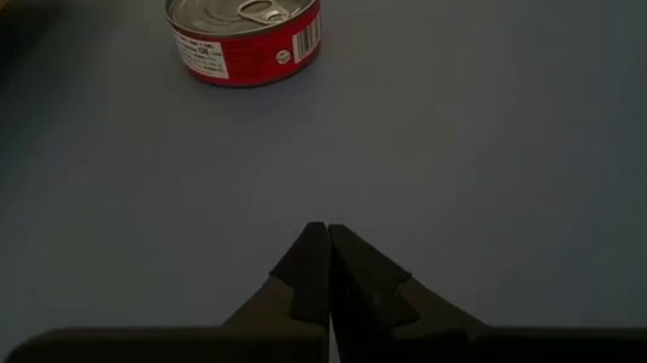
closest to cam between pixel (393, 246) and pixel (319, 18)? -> Pixel (393, 246).
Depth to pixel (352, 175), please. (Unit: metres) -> Approximately 0.184 m.
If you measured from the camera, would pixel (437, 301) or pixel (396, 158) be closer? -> Pixel (437, 301).
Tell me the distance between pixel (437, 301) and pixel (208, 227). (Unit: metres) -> Approximately 0.121 m.
